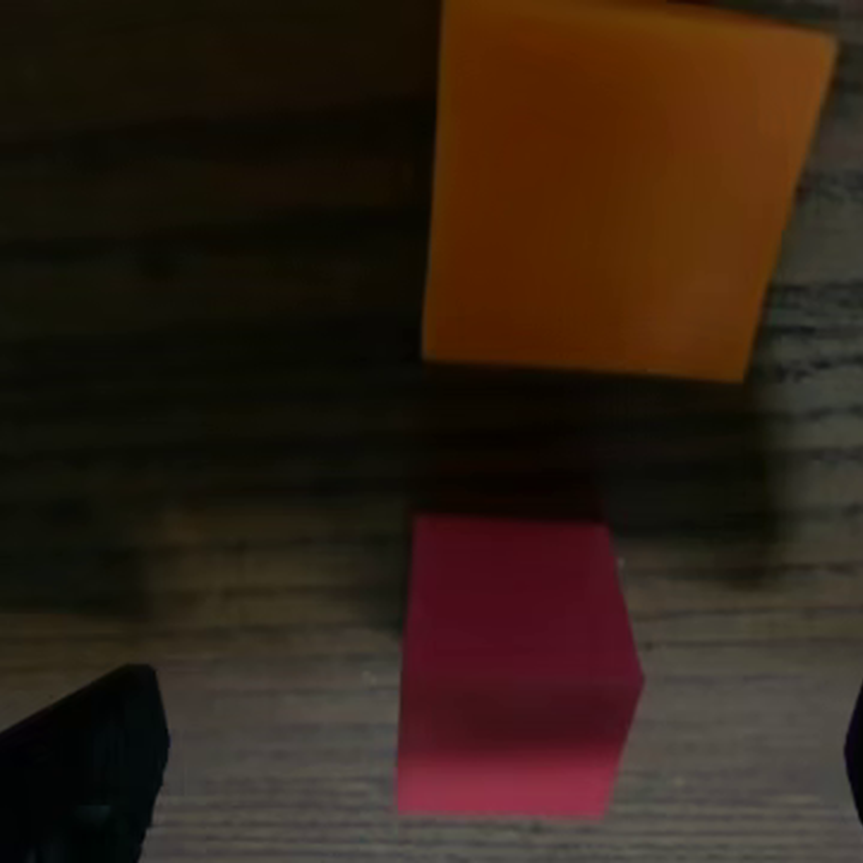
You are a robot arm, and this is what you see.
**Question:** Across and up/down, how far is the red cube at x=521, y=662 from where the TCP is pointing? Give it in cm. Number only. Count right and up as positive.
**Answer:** (0.3, 1.5)

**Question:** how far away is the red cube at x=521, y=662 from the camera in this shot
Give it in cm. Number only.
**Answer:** 8.5

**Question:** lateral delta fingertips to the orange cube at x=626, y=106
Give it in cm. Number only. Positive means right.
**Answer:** 0.9

